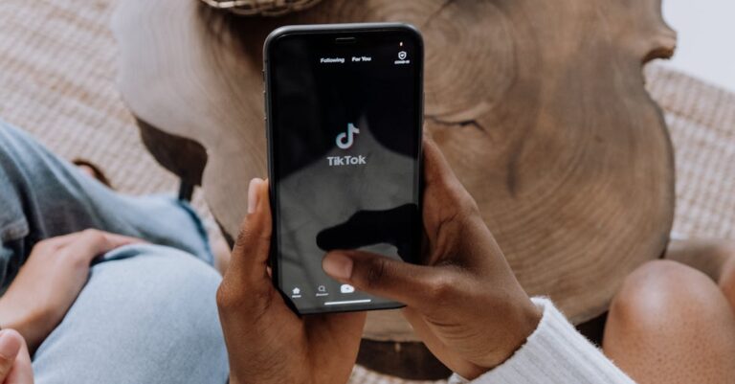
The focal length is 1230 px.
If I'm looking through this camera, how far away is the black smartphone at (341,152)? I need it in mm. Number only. 627
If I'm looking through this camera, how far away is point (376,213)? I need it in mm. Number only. 643
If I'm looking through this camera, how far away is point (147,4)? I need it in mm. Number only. 882
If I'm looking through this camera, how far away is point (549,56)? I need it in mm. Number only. 845
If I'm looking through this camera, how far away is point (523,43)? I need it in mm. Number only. 848
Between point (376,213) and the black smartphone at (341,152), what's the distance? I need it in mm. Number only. 39
